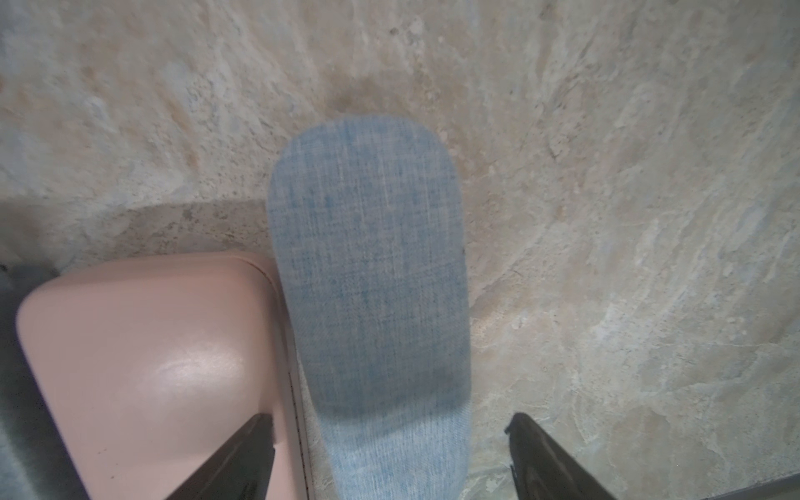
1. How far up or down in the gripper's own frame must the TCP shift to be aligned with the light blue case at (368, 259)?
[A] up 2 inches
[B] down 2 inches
[A]
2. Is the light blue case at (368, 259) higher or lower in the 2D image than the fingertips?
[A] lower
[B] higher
[B]
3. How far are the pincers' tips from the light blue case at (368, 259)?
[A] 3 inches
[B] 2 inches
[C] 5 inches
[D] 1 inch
[B]
